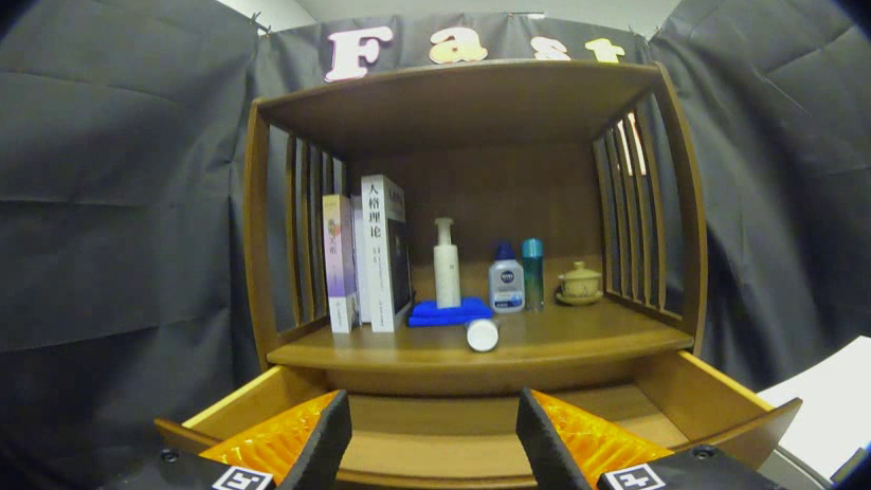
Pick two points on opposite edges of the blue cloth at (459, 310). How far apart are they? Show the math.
Real span ≈ 12.6 cm
Endpoints: (409, 316), (488, 308)
Span in pixels = √((488 - 409)² + (316 - 308)²) = 79 px
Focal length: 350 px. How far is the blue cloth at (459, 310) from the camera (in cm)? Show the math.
Depth = focal length · real span / span in pixels = 350 · 12.6 / 79 = 55.8 cm
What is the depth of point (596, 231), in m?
0.660
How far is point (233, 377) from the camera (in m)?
0.821
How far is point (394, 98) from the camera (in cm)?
42.3
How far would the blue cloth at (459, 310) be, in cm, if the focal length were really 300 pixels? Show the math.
Depth = focal length · real span / span in pixels = 300 · 12.6 / 79 = 47.8 cm
